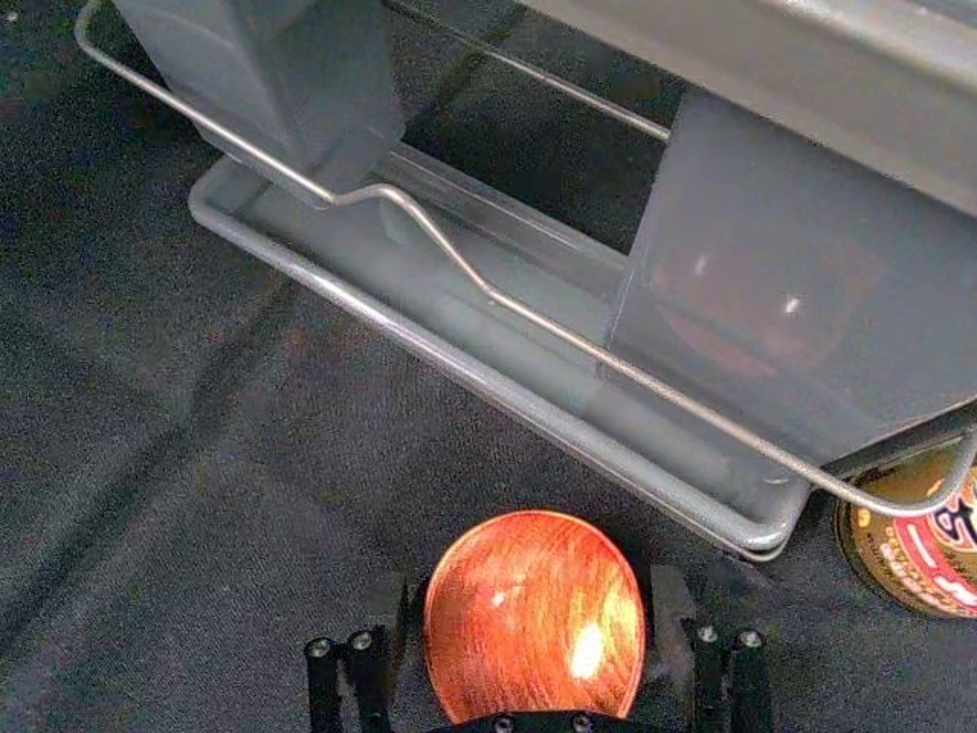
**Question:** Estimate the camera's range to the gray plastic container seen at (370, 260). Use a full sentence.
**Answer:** The gray plastic container seen at (370, 260) lies at roughly 21.8 centimeters from the camera.

